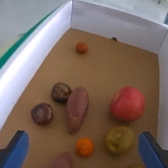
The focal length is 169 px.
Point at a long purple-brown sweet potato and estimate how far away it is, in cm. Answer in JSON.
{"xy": [77, 108], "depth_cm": 29.1}
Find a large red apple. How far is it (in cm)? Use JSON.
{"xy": [127, 103], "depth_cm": 28.4}
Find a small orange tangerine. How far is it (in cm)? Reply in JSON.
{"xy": [84, 147], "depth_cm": 25.9}
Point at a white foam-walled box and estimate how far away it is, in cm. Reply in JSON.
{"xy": [41, 50], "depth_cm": 35.6}
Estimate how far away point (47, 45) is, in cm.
38.1
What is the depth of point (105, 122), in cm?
31.3
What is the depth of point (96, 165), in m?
0.261
